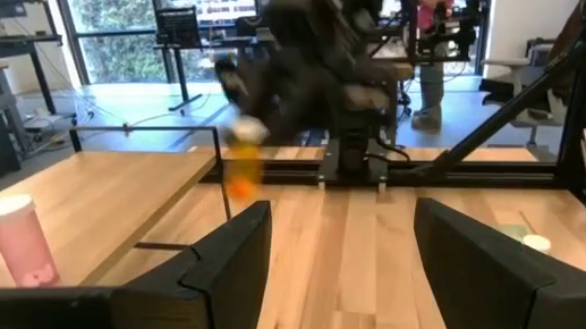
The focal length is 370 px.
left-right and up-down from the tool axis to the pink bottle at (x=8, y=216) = 19.6 cm to the left, 5.8 cm down
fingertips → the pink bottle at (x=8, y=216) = 22.8 cm
